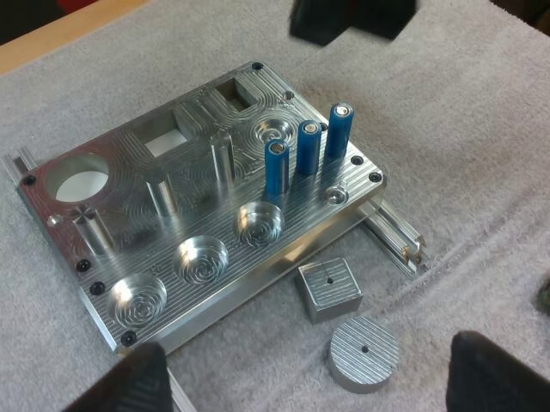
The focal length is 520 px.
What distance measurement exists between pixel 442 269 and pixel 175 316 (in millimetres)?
226

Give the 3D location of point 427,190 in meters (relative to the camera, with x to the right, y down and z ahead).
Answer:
(0.132, -0.023, 0.490)

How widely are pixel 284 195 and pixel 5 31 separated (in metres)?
0.724

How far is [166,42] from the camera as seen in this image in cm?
59.9

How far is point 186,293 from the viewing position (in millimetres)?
369

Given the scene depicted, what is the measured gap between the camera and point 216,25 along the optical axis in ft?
2.020

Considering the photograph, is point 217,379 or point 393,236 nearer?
point 217,379

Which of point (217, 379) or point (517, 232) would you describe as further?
point (517, 232)

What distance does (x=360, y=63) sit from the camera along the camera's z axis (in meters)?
0.582

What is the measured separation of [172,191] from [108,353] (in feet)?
0.441

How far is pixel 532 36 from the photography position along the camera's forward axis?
60.9 cm

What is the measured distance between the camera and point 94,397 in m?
0.081

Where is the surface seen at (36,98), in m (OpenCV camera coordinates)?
(-0.260, -0.123, 0.550)

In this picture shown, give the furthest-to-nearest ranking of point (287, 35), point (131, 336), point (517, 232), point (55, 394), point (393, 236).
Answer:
point (287, 35), point (517, 232), point (393, 236), point (55, 394), point (131, 336)

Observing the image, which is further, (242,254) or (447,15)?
(447,15)

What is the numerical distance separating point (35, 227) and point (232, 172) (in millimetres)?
189

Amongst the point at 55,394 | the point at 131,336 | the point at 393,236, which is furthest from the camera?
the point at 393,236

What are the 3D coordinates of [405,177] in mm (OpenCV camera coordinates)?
(114, -37, 498)

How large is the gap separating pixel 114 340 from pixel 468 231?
307mm

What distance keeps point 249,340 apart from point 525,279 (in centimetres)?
23.5

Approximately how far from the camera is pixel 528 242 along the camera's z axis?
18.11 inches

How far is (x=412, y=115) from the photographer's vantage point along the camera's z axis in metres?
0.540

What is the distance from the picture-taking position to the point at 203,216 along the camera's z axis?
0.404 metres
